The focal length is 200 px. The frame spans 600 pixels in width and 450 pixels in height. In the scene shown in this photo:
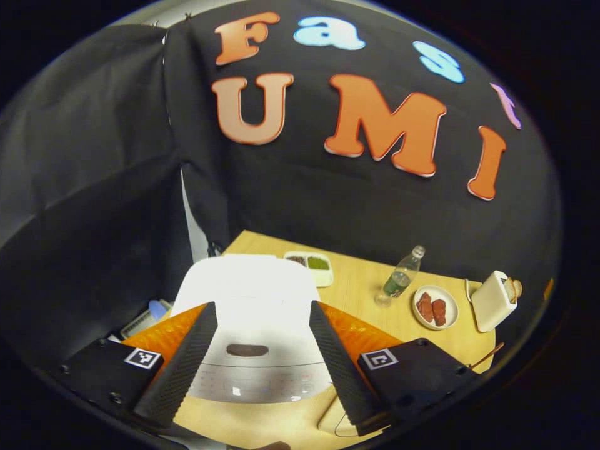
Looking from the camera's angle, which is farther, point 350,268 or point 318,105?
point 350,268

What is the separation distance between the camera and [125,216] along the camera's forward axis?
51.7cm

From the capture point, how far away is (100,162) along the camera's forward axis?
34.8 centimetres

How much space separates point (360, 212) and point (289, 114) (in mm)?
403

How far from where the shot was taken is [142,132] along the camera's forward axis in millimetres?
485

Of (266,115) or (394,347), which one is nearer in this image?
(394,347)

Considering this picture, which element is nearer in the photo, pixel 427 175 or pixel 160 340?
pixel 160 340

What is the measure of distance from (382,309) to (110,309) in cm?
105.8

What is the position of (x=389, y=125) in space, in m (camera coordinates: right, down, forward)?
(0.252, -0.293, 0.431)

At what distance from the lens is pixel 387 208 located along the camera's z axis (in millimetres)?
578

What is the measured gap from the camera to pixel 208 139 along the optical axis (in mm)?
677

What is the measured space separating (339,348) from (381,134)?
0.543 m

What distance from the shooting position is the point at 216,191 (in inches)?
33.61

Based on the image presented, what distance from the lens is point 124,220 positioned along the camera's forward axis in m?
0.510

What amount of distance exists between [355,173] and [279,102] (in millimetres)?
329

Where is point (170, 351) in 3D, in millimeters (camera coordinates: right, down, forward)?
(-60, 73, 64)

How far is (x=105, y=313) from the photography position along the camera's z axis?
0.453 meters

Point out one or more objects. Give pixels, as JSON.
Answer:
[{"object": "rice cooker", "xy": [249, 300]}, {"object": "button", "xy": [247, 350]}]
